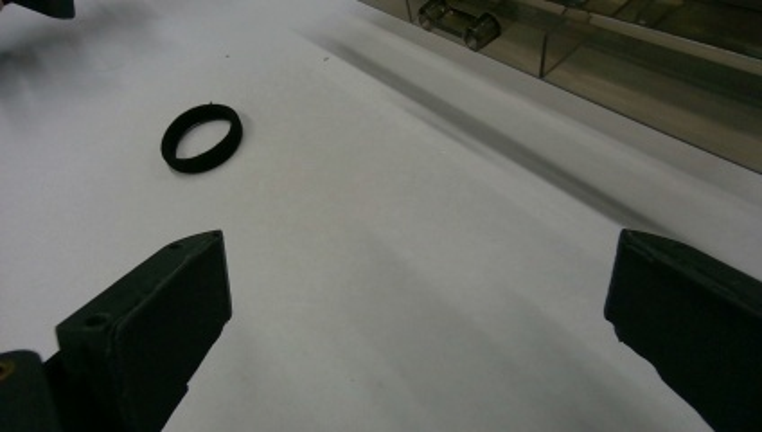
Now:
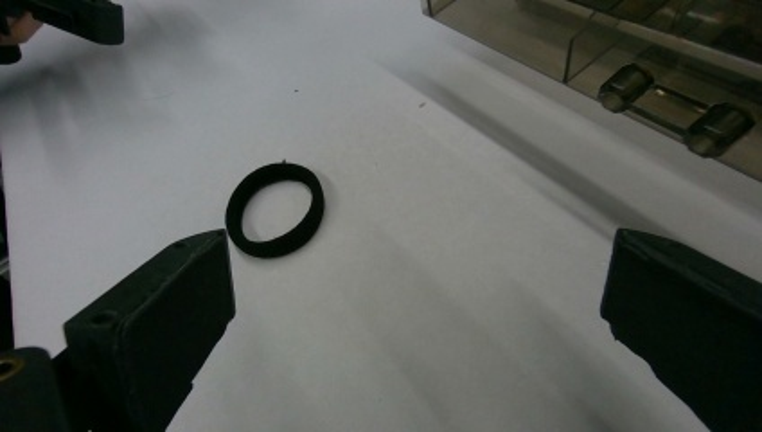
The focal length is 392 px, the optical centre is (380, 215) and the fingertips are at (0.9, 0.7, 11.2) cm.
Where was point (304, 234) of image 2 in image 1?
[224, 153]
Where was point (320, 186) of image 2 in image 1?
[239, 119]
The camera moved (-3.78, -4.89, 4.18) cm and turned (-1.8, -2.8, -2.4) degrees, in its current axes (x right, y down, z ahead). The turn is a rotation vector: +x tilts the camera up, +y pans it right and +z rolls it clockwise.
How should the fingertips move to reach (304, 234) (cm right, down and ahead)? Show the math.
Same point in image 1: (224, 153)
Lens distortion: small
Without the rotation = (224, 153) rotated by (1.8, 2.8, 2.4) degrees = (248, 136)
Shift in y = 136 - 234 = -98 px
Pixels from centre = 136 - 215 = -79 px
Depth = (focal length * move down - pixels from centre * move ahead) / shift = (392 * (-4.89) - (-79) * 4.18) / (-98) = (-1916.88 - (-330.22)) / (-98) = -1586.66 / (-98) = 16.2 cm
Right of the camera = (x - centre x) * depth / focal length = (304 - 380) * 16.2 / 392 = -3.1 cm
Down from the camera = (y - centre y) * depth / focal length = (234 - 215) * 16.2 / 392 = 0.8 cm
From the fingertips = (right, down, depth) - fingertips = (-3.1, 0.8, 16.2) - (0.9, 0.7, 11.2) = (-4.0, 0.1, 5.0) cm
Between the fingers? no
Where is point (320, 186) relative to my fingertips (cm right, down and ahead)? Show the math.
Same point in image 1: (239, 119)
Lens distortion: small
Without the rotation = (239, 119) rotated by (1.8, 2.8, 2.4) degrees = (264, 102)
Shift in y = 102 - 186 = -84 px
Pixels from centre = 102 - 215 = -113 px
Depth = (focal length * move down - pixels from centre * move ahead) / shift = (392 * (-4.89) - (-113) * 4.18) / (-84) = (-1916.88 - (-472.34)) / (-84) = -1444.54 / (-84) = 17.2 cm
Right of the camera = (x - centre x) * depth / focal length = (320 - 380) * 17.2 / 392 = -2.6 cm
Down from the camera = (y - centre y) * depth / focal length = (186 - 215) * 17.2 / 392 = -1.3 cm
From the fingertips = (right, down, depth) - fingertips = (-2.6, -1.3, 17.2) - (0.9, 0.7, 11.2) = (-3.5, -2.0, 6.0) cm
Between the fingers? no
